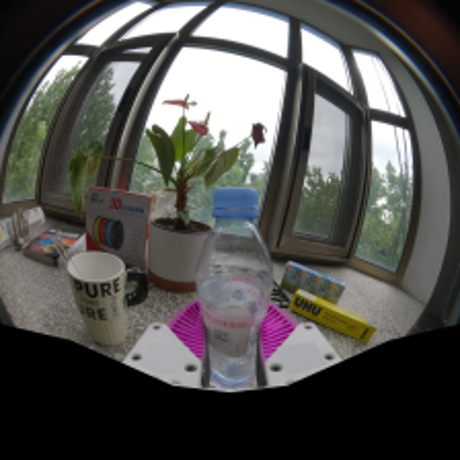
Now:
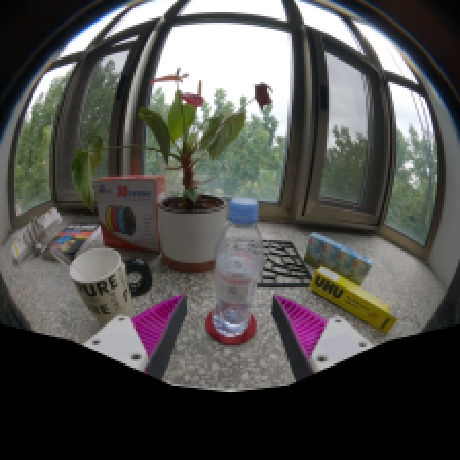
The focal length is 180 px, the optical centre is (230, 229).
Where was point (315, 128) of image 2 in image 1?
[295, 167]
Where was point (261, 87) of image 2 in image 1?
[258, 126]
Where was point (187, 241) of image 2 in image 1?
[178, 260]
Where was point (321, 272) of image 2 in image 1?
[300, 293]
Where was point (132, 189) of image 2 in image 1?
[126, 204]
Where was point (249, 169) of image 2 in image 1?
hidden
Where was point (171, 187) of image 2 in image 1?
[155, 210]
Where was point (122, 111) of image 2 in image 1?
[120, 125]
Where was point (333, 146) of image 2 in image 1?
[309, 185]
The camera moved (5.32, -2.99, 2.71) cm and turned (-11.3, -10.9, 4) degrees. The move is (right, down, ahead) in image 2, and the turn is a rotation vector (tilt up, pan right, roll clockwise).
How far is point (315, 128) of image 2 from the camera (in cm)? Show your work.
Same point in image 1: (295, 167)
Lens distortion: too large to triangulate
Estimated depth ≈ 57.2 cm
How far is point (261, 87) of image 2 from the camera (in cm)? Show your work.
Same point in image 1: (258, 126)
Lens distortion: too large to triangulate
Estimated depth ≈ 31.1 cm
